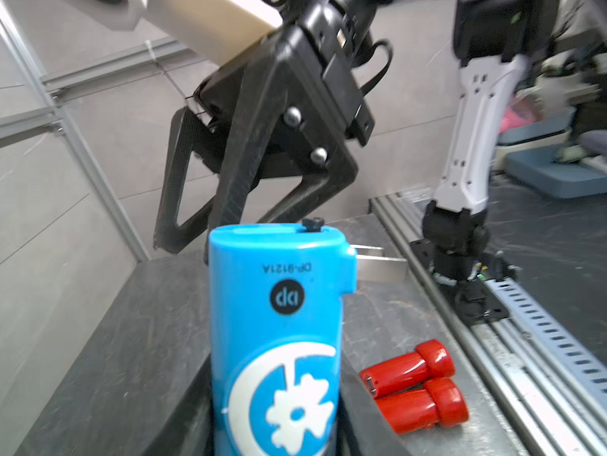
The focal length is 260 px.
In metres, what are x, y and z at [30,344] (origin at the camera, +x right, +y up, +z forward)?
(-0.503, -0.200, 0.436)

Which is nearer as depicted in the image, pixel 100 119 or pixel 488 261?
pixel 488 261

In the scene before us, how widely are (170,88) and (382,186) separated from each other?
0.61 metres

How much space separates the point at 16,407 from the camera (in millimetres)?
400

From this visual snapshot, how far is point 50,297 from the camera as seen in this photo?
0.48 m

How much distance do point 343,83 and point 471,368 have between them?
1.413 feet

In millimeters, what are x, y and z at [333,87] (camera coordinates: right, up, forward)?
(13, 60, 119)

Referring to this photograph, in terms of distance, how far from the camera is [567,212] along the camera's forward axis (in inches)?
23.78

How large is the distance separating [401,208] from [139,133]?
70.3 centimetres

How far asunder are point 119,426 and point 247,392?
505 millimetres

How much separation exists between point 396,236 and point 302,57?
0.58 metres

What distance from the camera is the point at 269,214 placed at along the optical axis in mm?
126

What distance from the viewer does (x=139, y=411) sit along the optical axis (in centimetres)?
40.7

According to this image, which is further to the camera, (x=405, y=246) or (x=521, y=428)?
(x=405, y=246)

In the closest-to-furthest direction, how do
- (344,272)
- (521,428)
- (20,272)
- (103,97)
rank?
(344,272) < (521,428) < (20,272) < (103,97)

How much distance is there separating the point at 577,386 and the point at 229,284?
0.49 metres

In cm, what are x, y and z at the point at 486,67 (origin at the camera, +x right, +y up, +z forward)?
(22.7, 18.9, 34.7)

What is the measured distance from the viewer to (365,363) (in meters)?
0.42

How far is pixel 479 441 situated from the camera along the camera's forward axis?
0.34 metres

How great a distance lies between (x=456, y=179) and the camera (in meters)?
0.40

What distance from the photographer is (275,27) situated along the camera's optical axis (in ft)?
0.40

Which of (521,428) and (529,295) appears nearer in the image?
(521,428)

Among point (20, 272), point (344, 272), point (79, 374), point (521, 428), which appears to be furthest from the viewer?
point (79, 374)
